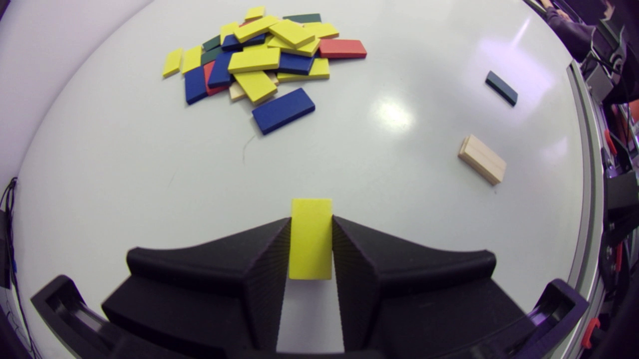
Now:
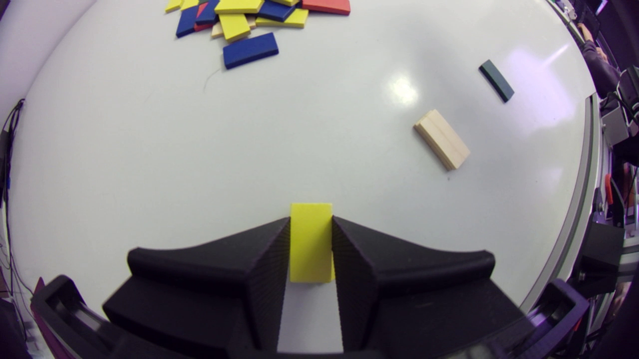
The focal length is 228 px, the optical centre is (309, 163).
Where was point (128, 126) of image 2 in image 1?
[156, 213]
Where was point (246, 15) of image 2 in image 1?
[266, 71]
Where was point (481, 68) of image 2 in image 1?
[487, 80]
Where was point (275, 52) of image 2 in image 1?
[312, 108]
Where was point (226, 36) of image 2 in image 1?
[252, 98]
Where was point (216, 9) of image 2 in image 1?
[230, 68]
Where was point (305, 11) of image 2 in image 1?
[325, 59]
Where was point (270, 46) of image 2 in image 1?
[306, 103]
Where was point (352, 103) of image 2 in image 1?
[402, 147]
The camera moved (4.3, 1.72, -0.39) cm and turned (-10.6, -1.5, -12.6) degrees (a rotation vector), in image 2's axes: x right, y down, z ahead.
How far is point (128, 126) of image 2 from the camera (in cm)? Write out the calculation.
In image 1: (156, 213)
Lens distortion: too large to triangulate
Estimated depth ≈ 14.7 cm
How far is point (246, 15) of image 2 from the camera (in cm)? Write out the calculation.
In image 1: (266, 71)
Lens distortion: too large to triangulate
Estimated depth ≈ 16.3 cm
